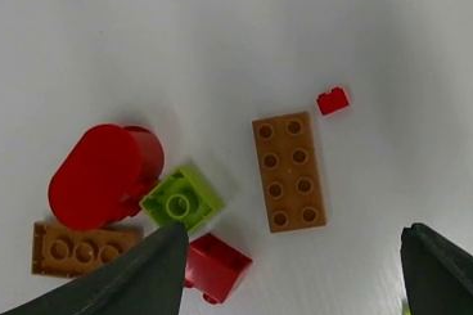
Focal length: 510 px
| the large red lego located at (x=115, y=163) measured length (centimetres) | 6.6 |
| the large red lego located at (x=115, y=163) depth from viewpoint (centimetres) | 26.8 |
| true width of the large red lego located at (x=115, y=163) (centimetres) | 4.4 |
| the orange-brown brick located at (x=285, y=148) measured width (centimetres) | 3.1 |
